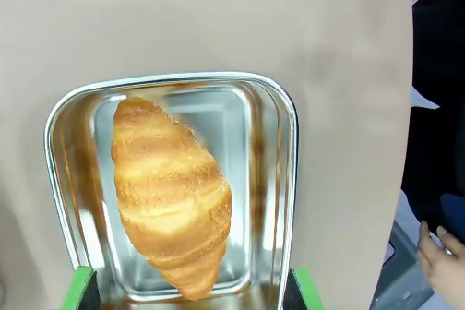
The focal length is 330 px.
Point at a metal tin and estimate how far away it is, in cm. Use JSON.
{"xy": [264, 220], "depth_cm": 22.0}
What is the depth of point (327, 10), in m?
0.189
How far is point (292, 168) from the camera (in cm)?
17.0
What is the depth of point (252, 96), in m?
0.197
